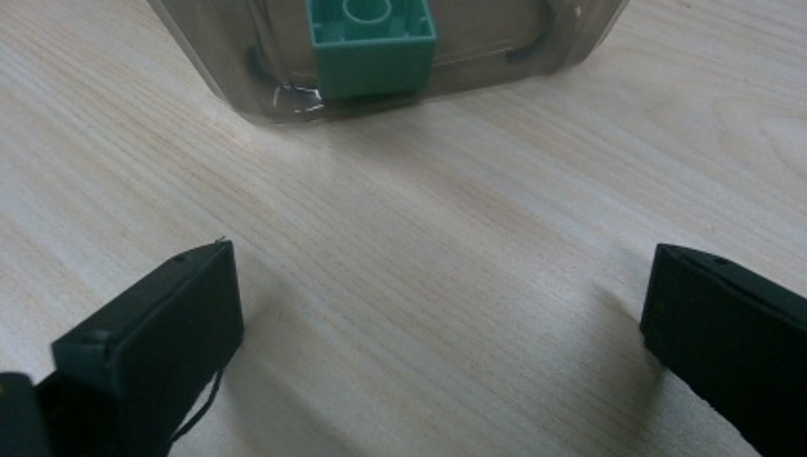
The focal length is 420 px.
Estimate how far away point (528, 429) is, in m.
0.087
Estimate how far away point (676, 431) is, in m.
0.087
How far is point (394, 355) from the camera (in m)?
0.094
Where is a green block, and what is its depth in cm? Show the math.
Location: (373, 35)
Edges: (314, 49), (433, 49)
Apparent span = 433 - 314 = 119 px
Actual span ≈ 3.0 cm
Distance = focal length * actual span / apparent span = 420 * 3.0 / 119 = 10.6 cm
